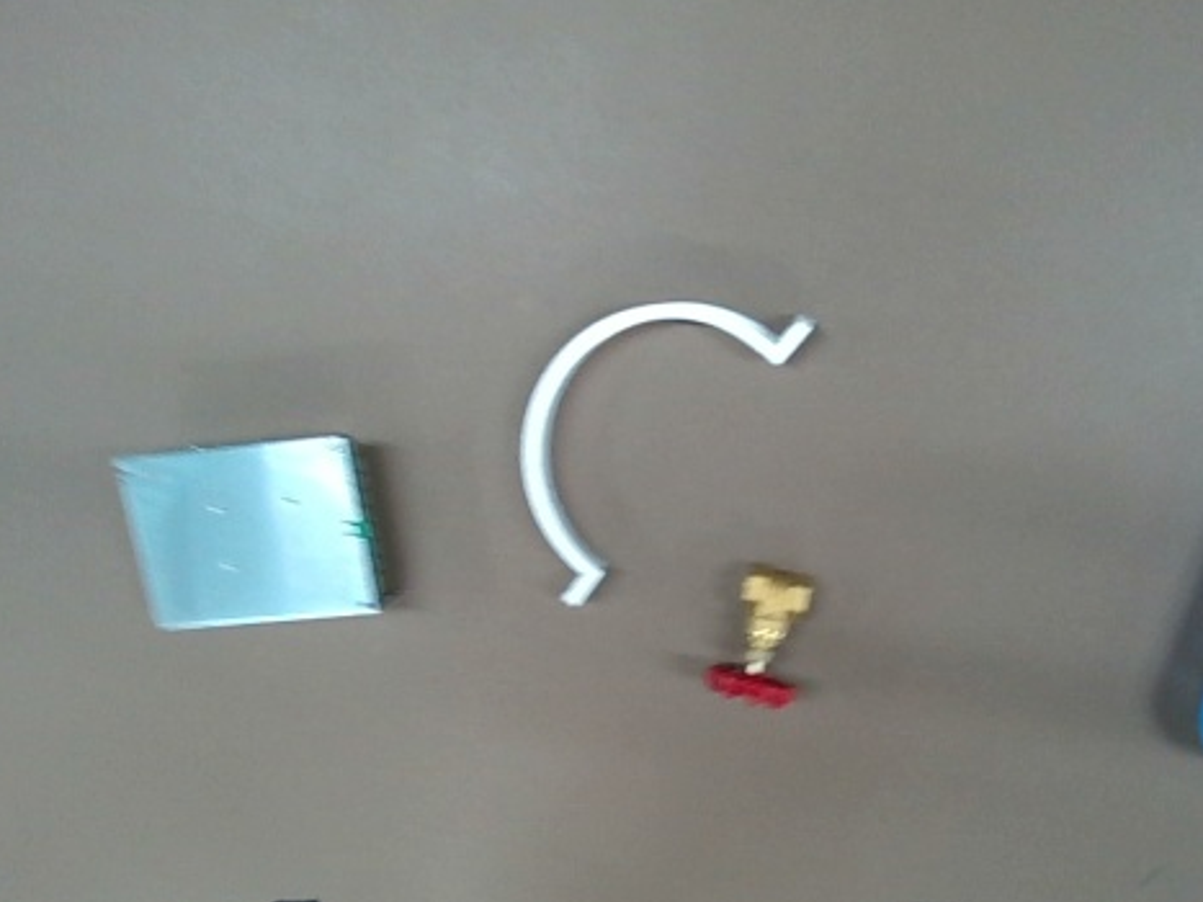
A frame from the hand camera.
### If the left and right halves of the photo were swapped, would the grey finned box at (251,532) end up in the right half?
yes

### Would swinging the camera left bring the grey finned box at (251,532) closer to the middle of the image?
yes

